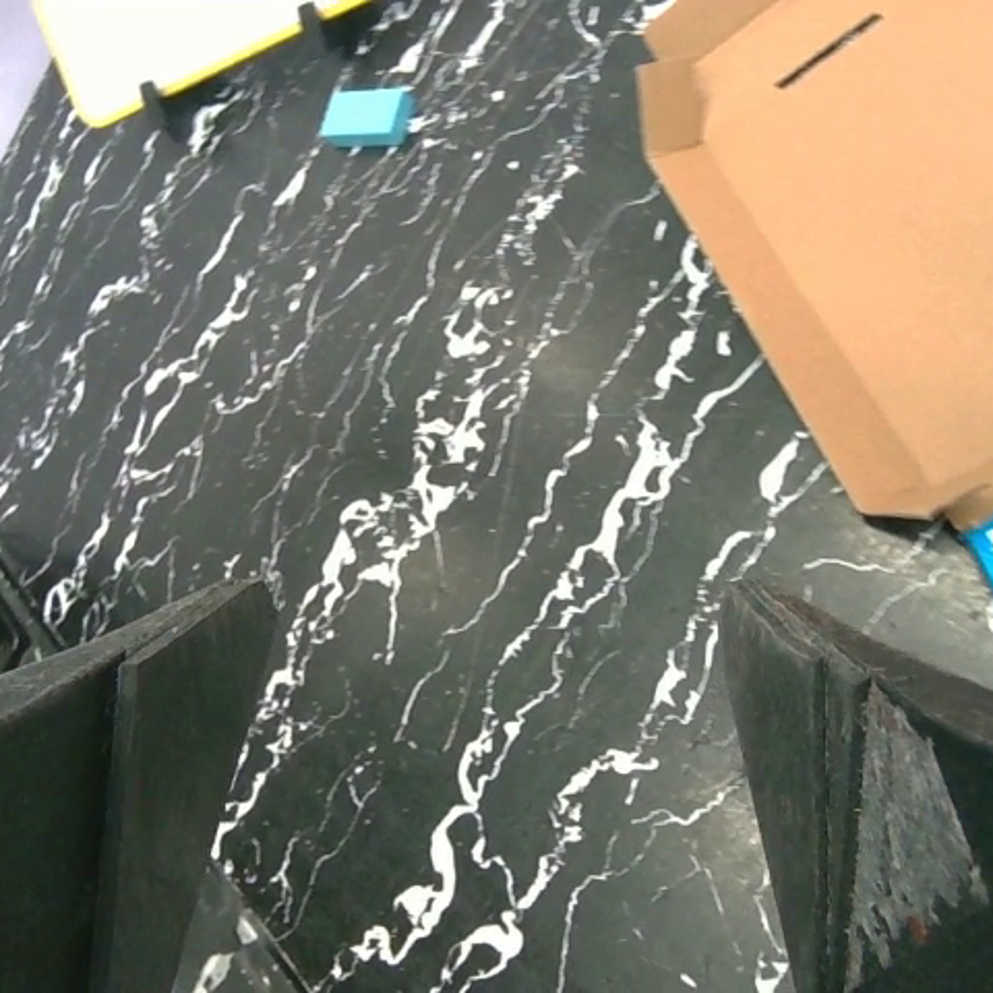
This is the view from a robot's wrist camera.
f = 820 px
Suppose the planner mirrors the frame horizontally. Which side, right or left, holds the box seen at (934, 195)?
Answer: Left.
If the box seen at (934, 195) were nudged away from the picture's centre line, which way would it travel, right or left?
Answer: Right.
